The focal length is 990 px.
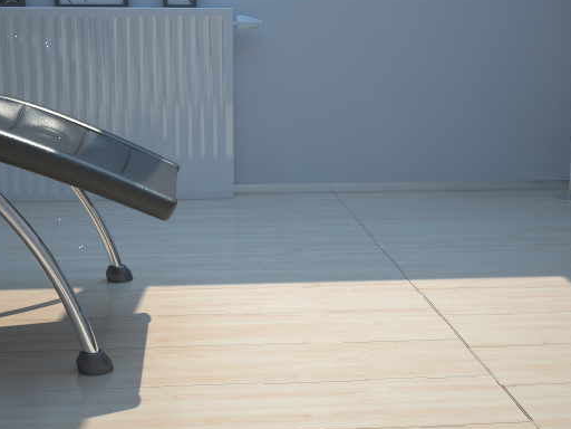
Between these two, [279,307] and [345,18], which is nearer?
[279,307]

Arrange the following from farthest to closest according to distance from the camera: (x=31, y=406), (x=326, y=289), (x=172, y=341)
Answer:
1. (x=326, y=289)
2. (x=172, y=341)
3. (x=31, y=406)

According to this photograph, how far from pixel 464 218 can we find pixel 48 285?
1674 millimetres

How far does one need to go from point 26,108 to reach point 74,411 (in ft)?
3.30

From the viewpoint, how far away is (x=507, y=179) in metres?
4.43

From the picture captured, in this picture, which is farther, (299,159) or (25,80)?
(299,159)

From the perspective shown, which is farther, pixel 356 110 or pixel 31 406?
pixel 356 110

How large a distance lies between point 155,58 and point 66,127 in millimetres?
1545

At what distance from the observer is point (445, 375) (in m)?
2.09

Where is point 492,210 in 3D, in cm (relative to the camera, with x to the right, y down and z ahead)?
(82, -2, 394)

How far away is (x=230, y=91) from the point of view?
4109 millimetres

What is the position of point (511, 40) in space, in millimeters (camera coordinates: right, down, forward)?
(994, -764, 4313)

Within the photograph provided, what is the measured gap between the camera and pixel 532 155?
4.42m

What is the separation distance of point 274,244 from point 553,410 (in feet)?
5.10

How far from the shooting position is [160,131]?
412cm

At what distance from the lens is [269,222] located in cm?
369

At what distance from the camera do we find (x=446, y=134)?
4366 millimetres

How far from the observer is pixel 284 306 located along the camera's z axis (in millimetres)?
2596

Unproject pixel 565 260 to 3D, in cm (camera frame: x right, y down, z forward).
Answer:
(88, 14, 310)

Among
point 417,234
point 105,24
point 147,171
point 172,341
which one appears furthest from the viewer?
point 105,24

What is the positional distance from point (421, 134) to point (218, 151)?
908 millimetres

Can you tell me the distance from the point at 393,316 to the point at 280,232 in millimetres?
1062

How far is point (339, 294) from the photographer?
8.91ft
